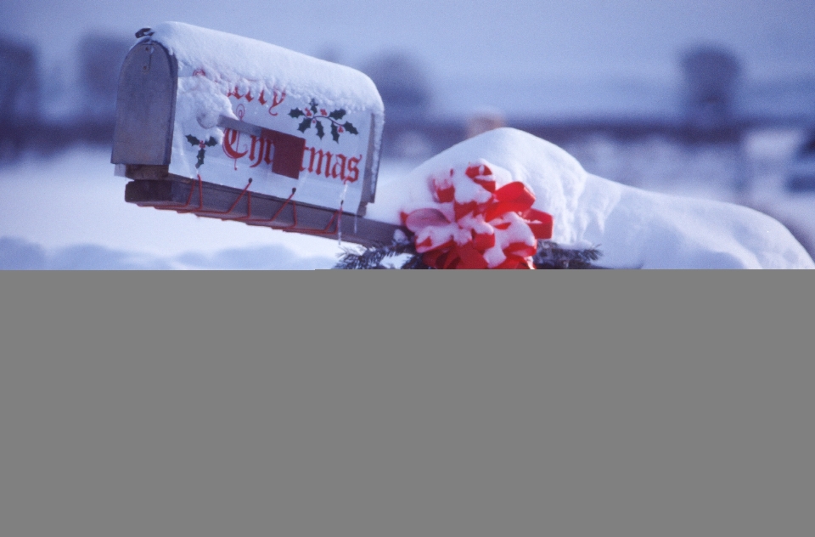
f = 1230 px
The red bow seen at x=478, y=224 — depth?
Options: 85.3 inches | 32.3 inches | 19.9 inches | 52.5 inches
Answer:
85.3 inches
